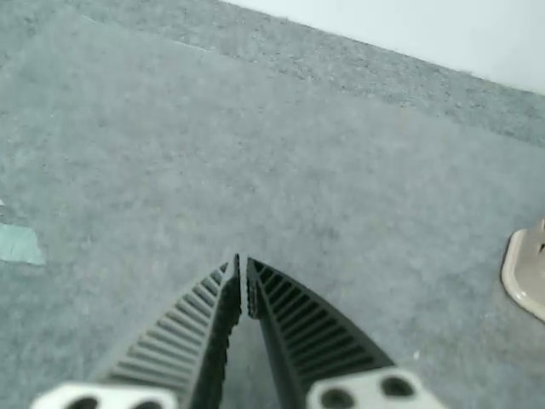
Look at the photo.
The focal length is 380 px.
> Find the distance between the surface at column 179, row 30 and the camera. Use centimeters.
34.5 cm
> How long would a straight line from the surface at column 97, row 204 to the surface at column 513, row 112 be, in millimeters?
413 mm
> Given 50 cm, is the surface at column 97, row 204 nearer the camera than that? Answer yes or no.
yes
